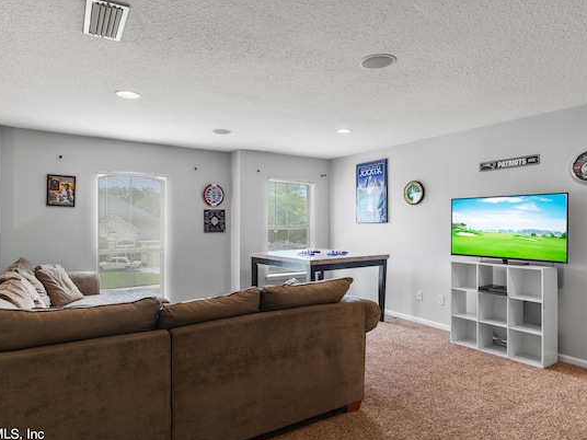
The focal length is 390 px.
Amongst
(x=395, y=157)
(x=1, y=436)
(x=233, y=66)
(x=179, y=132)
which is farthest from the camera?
(x=395, y=157)

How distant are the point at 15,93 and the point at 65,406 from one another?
269 cm

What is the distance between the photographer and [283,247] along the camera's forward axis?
20.5 ft

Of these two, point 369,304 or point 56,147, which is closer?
point 369,304

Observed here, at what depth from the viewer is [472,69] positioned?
2804 millimetres

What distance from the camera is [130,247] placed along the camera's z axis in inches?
200

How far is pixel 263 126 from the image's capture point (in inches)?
171

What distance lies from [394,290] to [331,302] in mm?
3107

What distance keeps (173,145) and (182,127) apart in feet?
3.40

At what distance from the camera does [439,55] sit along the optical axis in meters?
2.57

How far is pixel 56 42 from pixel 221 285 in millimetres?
4051

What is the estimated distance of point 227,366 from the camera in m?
2.11

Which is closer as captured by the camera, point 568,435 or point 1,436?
point 1,436

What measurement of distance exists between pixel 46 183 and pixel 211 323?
3516mm

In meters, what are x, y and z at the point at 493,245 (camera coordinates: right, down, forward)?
(2.02, 0.26, 4.10)

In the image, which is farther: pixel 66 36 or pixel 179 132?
pixel 179 132

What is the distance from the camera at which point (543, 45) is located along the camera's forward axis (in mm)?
2436

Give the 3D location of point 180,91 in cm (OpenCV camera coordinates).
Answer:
(-93, -105, 317)

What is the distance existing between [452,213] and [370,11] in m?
2.98

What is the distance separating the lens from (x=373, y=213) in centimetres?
575

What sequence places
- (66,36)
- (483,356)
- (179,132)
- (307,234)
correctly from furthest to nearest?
1. (307,234)
2. (179,132)
3. (483,356)
4. (66,36)

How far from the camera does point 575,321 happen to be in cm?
374

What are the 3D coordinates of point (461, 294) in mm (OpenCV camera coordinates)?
(1829, 821, 4397)
